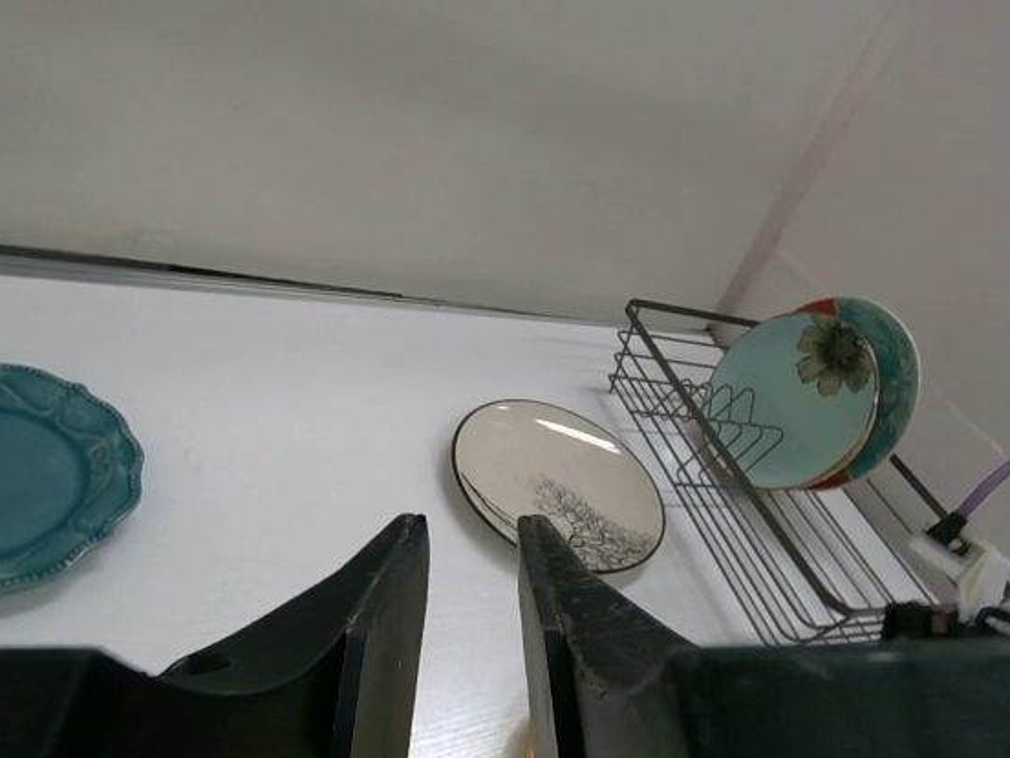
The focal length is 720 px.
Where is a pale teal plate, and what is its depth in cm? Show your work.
Location: (791, 405)
Opposite edges: (726, 448), (870, 346)
Apparent size = √((870 − 726)² + (448 − 346)²) = 176 px
Actual size ≈ 17.5 cm
Depth = focal length × actual size / apparent size = 720 × 17.5 / 176 = 71.6 cm
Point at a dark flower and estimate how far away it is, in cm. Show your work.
Location: (835, 359)
Opposite edges: (798, 341), (870, 377)
Apparent size = √((870 − 798)² + (377 − 341)²) = 80 px
Actual size ≈ 8.5 cm
Depth = focal length × actual size / apparent size = 720 × 8.5 / 80 = 76.5 cm
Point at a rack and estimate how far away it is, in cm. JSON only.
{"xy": [787, 594], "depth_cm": 68.0}
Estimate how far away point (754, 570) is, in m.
0.704
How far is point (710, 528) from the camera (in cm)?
72.7
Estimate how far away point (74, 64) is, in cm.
56.6
